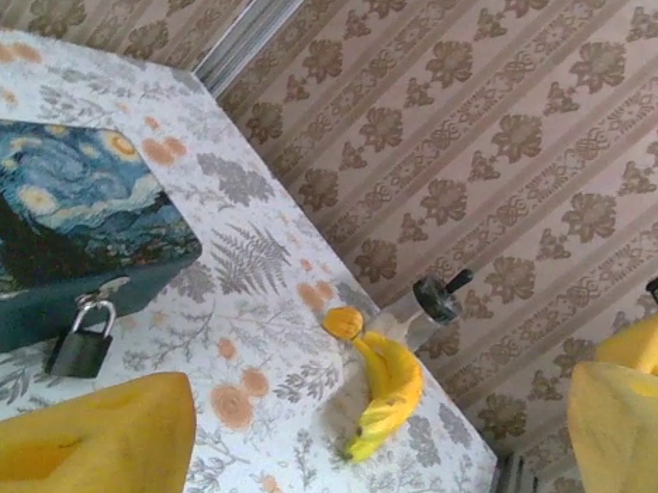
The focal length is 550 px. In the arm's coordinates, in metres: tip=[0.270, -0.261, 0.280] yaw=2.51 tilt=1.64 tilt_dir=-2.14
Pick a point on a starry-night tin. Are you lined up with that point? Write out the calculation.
Starry-night tin: at (35, 209)
Spot straight below the gripper: below the picture
Offset right in the picture ≈ -0.111 m
Offset up in the picture ≈ 0.221 m
Picture right, in the arm's axes = (cos(yaw), sin(yaw)) = (cos(2.51), sin(2.51)) = (-0.807, 0.590)
Picture up, in the arm's axes = (-sin(yaw), cos(yaw)) = (-0.590, -0.807)
Move = offset right × picture right + offset up × picture up = -0.111 × (-0.807, 0.590) + 0.221 × (-0.590, -0.807) = (-0.041, -0.244) m
New position = tip + move = (0.270, -0.261) + (-0.041, -0.244) = (0.229, -0.505) m
Distance to move = √((-0.041)² + (-0.244)²) = 0.247 m
Lined up (within 0.02 m)? 0.247 ≥ 0.02, so no
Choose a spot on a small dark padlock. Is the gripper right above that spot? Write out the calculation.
Small dark padlock: at (82, 344)
Spot straight below the gripper: below the picture
Offset right in the picture ≈ -0.040 m
Offset up in the picture ≈ 0.209 m
Picture right, in the arm's axes = (cos(yaw), sin(yaw)) = (cos(2.51), sin(2.51)) = (-0.807, 0.590)
Picture up, in the arm's axes = (-sin(yaw), cos(yaw)) = (-0.590, -0.807)
Move = offset right × picture right + offset up × picture up = -0.040 × (-0.807, 0.590) + 0.209 × (-0.590, -0.807) = (-0.091, -0.192) m
New position = tip + move = (0.270, -0.261) + (-0.091, -0.192) = (0.179, -0.453) m
Distance to move = √((-0.091)² + (-0.192)²) = 0.212 m
Lined up (within 0.02 m)? 0.212 ≥ 0.02, so no
